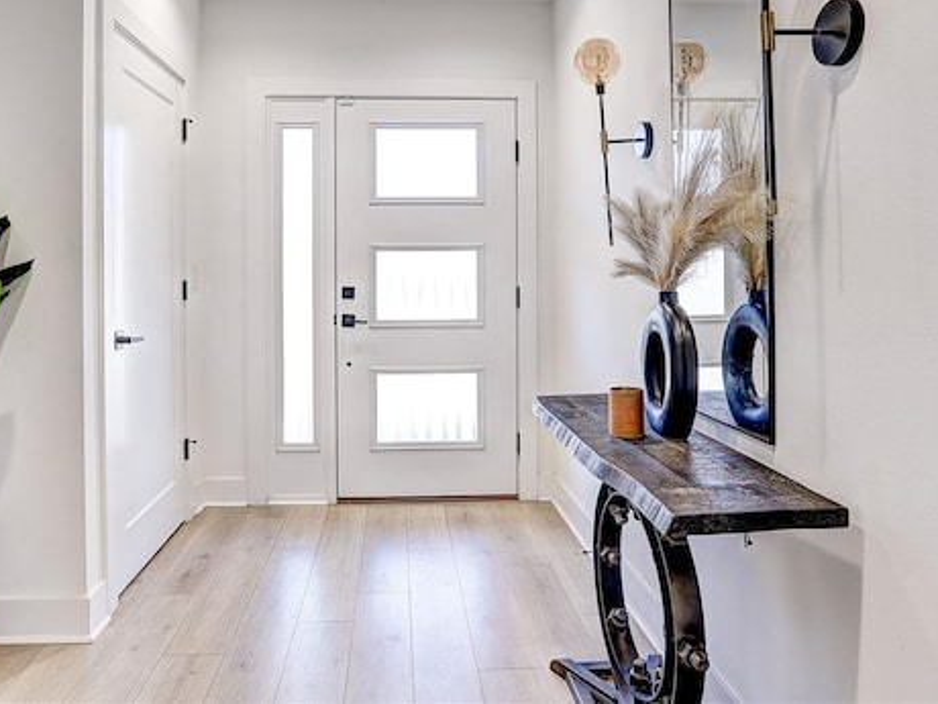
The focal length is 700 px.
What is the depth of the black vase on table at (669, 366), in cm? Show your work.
Edge pixels: (670, 291), (669, 439)
Actual span ~ 33.9 cm
Span in pixels = sqrt((670 - 669)**2 + (439 - 291)**2) = 148 px
Distance = focal length * actual span / span in pixels = 700 * 33.9 / 148 = 160.3 cm
